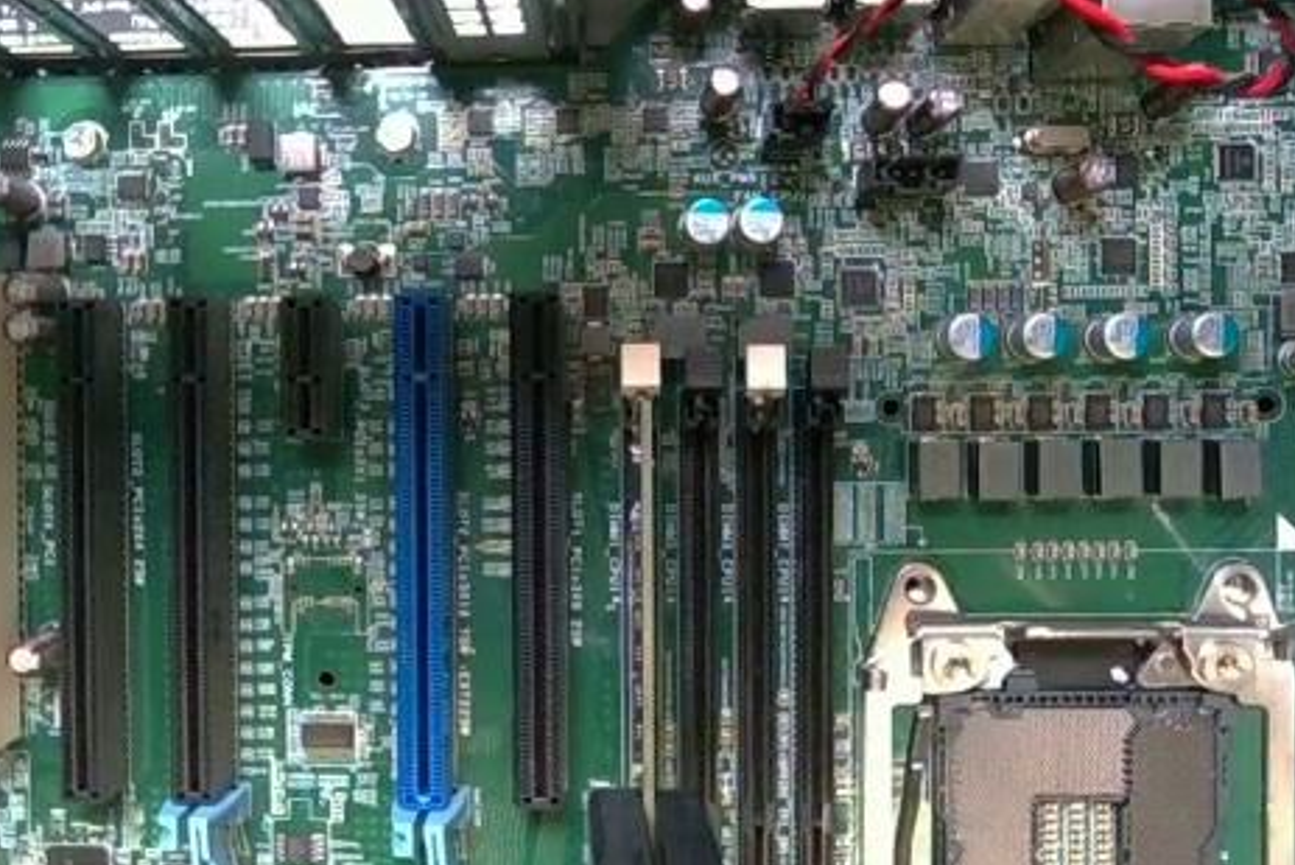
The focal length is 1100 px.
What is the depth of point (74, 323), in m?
0.20
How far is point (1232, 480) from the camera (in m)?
0.19
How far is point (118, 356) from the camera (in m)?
0.20
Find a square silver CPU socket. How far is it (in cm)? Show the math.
Position in the image: (1083, 807)
Opposite edges: (862, 793), (1293, 793)
Apparent size = 1293 - 862 = 431 px
Real size ~ 7.6 cm
Depth = focal length * real size / apparent size = 1100 * 7.6 / 431 = 19.4 cm
